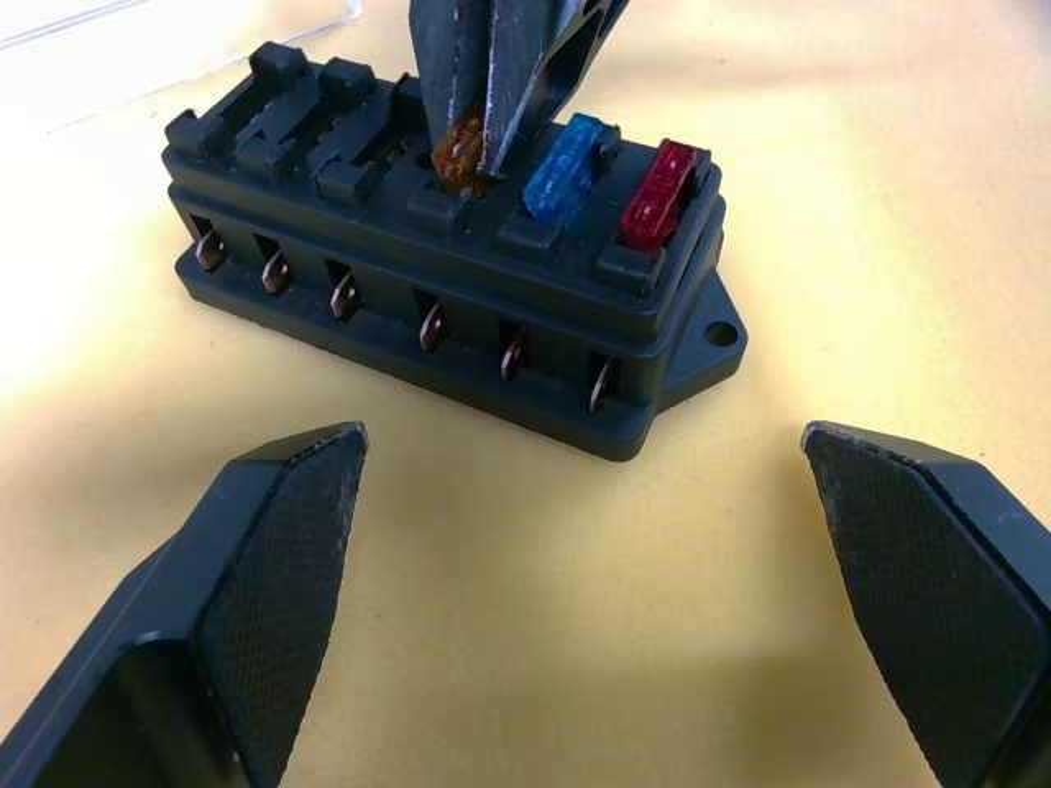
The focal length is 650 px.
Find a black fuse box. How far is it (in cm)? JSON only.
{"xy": [330, 233], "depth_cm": 11.0}
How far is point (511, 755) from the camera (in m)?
0.089
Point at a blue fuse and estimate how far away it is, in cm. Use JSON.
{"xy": [555, 189], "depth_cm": 9.8}
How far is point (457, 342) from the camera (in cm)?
11.6
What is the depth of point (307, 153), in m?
0.113
